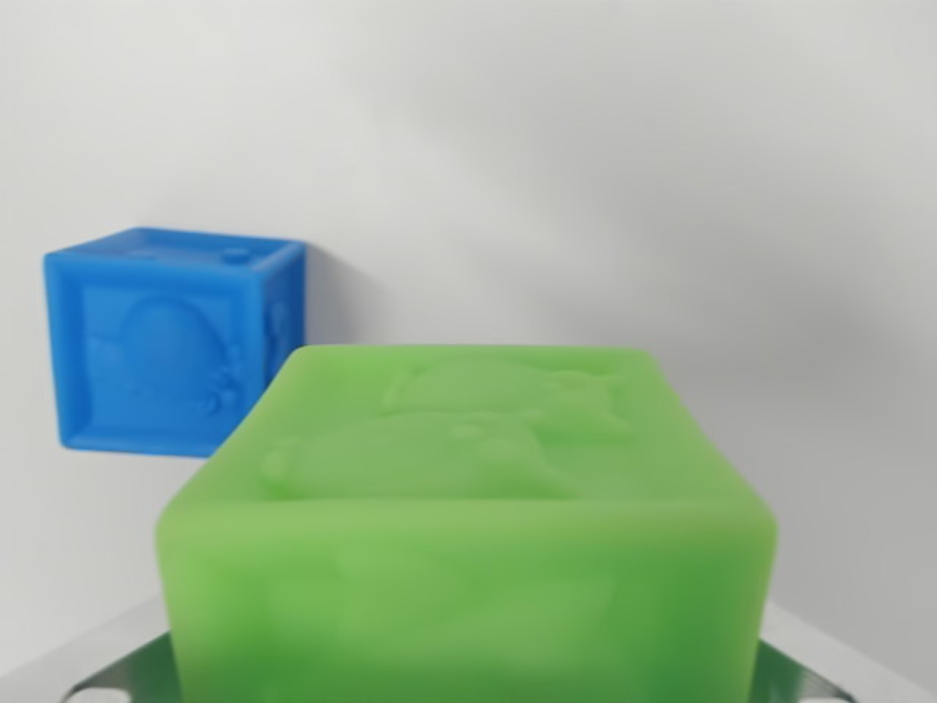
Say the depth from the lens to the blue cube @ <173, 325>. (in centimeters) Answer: About 19.3 cm
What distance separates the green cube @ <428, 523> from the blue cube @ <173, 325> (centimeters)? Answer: About 14.7 cm
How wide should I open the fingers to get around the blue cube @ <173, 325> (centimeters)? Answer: About 6.8 cm
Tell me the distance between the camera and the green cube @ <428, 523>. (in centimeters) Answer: About 6.8 cm
